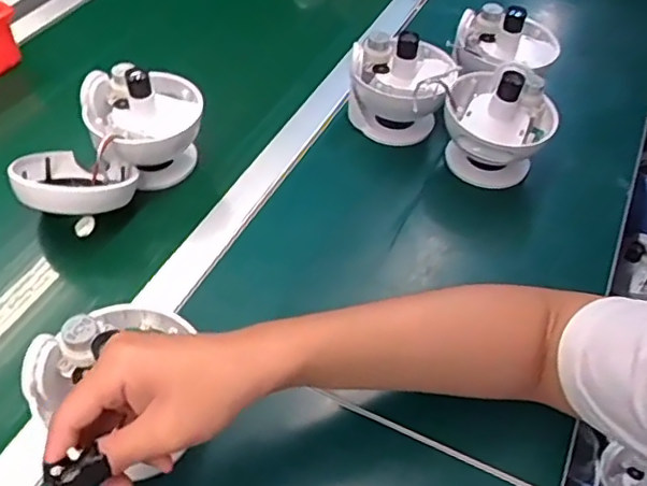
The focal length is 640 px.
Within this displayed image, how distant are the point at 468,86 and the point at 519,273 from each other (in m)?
0.217

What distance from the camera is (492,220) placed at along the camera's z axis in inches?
28.15

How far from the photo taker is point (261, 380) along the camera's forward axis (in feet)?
1.262

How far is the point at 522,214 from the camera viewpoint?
71.7cm

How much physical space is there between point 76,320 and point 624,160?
588mm

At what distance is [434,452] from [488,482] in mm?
45

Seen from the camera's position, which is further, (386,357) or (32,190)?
(32,190)

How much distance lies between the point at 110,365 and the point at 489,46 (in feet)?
1.920

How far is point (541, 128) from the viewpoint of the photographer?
684 millimetres

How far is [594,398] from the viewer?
421mm

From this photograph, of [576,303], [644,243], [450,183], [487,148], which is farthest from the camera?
[644,243]

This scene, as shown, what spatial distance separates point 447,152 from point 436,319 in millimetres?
321

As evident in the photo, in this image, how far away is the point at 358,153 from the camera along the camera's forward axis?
2.437ft

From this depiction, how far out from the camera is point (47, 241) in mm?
647

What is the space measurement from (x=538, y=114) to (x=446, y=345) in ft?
1.104

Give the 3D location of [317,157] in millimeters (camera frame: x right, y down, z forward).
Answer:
(-7, -97, 724)

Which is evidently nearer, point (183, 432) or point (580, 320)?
point (183, 432)

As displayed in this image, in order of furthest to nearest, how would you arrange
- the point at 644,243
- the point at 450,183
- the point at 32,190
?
the point at 644,243 → the point at 450,183 → the point at 32,190

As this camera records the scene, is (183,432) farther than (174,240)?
No

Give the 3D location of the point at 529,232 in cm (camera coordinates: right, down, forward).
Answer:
(23.3, -1.2, 72.1)

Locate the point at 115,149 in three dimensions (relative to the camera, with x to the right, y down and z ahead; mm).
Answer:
(-211, -94, 644)

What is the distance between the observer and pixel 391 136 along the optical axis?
2.451 feet

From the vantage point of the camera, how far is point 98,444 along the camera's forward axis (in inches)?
14.29
